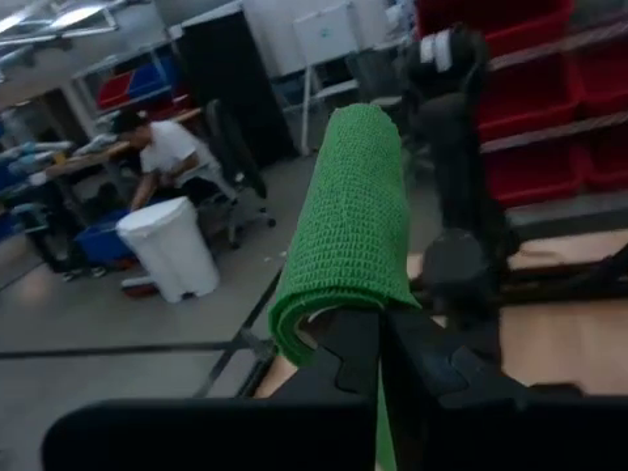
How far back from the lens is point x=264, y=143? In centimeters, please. I'd say 482.4 centimeters.
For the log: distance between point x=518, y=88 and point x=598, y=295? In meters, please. About 1.428 meters, straight-line.
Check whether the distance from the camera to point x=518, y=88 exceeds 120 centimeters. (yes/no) Yes
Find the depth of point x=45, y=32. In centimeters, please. About 531.5 centimeters from the camera.
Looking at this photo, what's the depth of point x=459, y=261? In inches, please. The camera is 15.2 inches from point x=459, y=261.
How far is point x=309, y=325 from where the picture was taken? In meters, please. Roughly 0.105 meters from the viewpoint.
